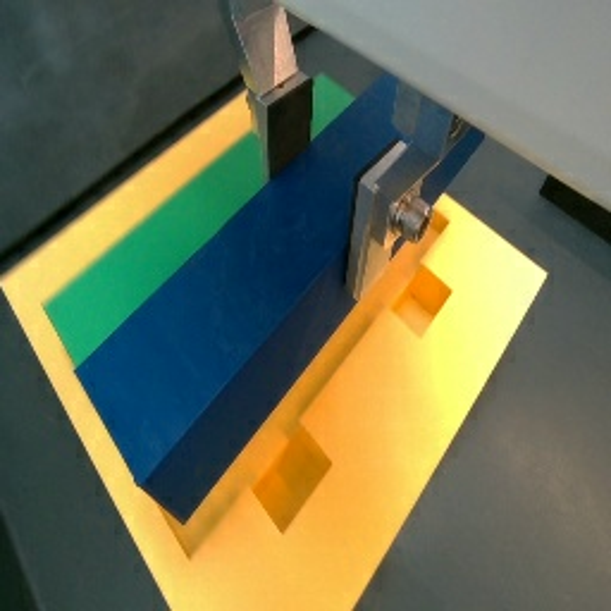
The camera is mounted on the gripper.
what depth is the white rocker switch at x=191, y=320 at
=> not found
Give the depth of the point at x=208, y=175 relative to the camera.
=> 21.5 cm
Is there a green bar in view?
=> yes
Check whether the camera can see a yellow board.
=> yes
